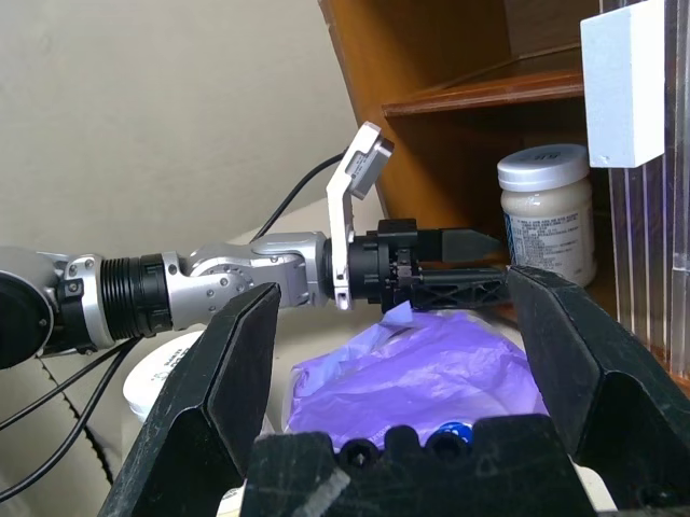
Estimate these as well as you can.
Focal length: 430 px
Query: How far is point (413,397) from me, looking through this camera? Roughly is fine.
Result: 20 cm
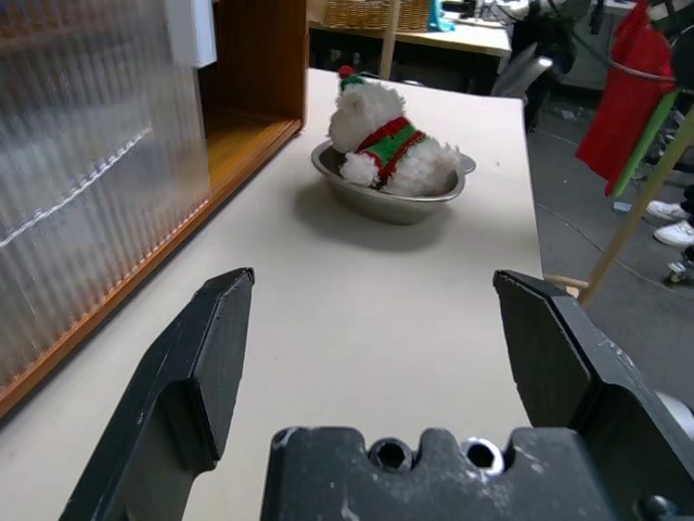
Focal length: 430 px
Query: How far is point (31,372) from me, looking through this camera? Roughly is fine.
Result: 22 cm
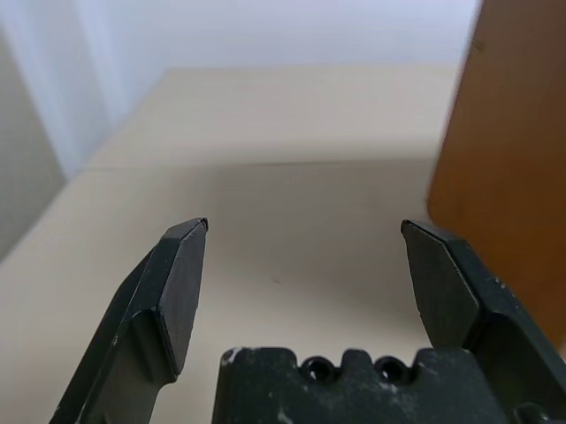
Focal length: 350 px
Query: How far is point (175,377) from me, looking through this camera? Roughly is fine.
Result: 8 cm
